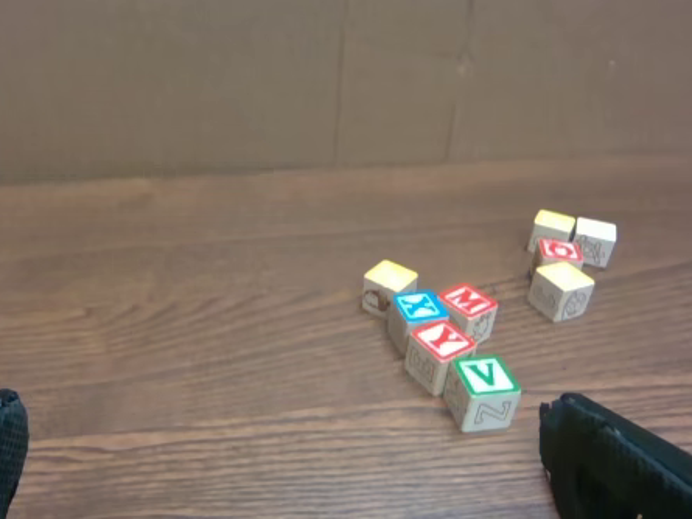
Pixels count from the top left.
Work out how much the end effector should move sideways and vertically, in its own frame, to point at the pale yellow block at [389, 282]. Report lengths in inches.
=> 3.0 to the right, 4.5 down
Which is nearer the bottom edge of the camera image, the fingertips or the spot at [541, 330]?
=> the fingertips
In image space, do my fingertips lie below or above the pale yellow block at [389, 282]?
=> below
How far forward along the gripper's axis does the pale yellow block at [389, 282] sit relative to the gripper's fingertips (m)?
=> 0.245
